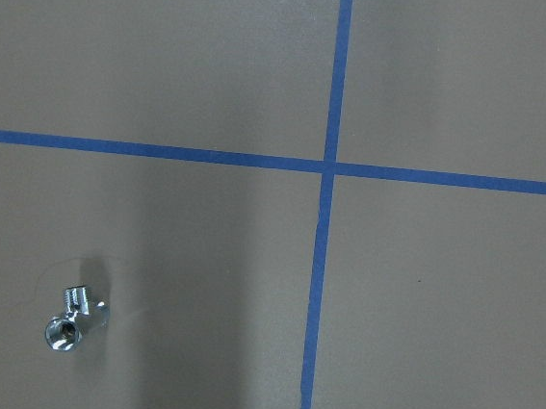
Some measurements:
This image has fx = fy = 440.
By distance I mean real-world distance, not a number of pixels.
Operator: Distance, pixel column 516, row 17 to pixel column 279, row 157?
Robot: ~22.3 centimeters
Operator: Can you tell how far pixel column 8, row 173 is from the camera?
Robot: ~37.1 centimeters
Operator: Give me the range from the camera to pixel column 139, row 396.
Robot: ~37.2 centimeters
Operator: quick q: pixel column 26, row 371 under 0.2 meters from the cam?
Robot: No
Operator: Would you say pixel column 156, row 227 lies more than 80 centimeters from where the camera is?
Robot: No
